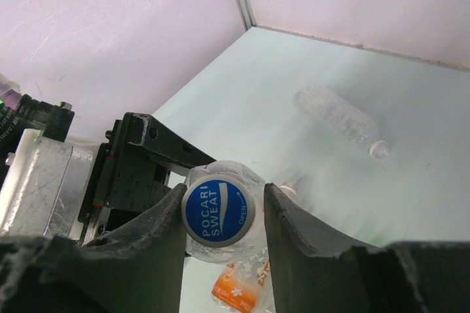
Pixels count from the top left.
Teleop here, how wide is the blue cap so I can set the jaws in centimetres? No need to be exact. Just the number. 3
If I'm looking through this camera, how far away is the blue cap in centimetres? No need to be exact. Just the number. 11
